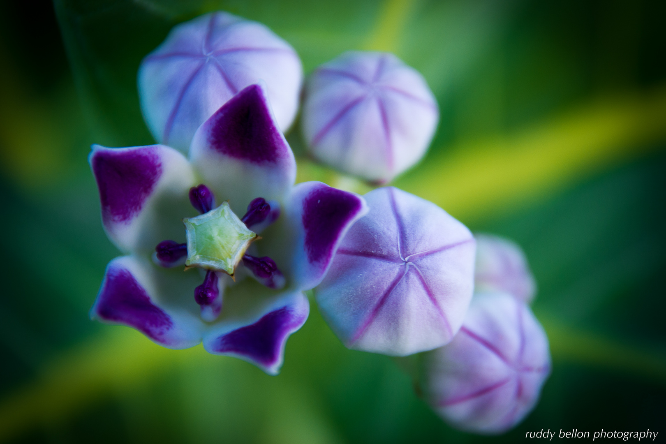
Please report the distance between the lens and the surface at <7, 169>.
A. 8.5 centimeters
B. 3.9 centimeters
A
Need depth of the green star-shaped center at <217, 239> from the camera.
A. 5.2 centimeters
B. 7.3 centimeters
B
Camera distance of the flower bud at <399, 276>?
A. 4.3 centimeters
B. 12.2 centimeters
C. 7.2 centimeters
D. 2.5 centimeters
C
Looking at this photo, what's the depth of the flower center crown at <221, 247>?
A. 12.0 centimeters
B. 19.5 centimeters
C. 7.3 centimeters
C
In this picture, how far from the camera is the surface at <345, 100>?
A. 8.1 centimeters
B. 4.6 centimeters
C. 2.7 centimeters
A
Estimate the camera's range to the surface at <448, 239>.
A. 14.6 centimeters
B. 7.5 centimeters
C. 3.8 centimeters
B
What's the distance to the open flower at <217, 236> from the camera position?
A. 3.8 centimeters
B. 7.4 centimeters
B
